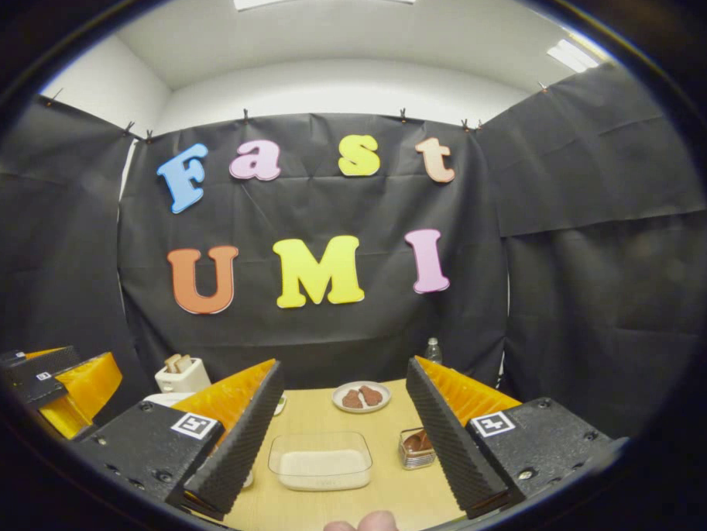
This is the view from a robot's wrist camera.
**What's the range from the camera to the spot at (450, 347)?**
approx. 1.077 metres

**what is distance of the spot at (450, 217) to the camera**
approx. 1.122 metres

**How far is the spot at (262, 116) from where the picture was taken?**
approx. 1.004 metres

